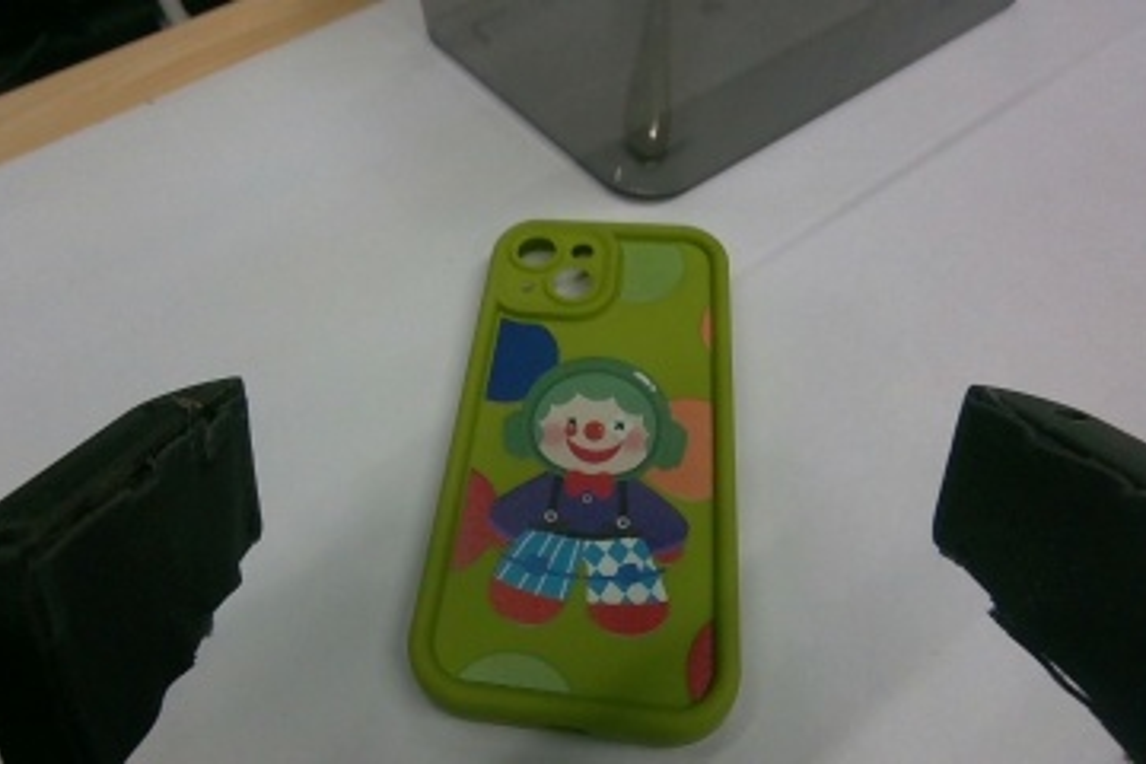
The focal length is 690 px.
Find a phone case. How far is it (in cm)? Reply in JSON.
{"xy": [574, 625], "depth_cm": 16.1}
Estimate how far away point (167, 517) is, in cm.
6.9
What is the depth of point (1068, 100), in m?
0.262
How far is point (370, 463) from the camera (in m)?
0.201
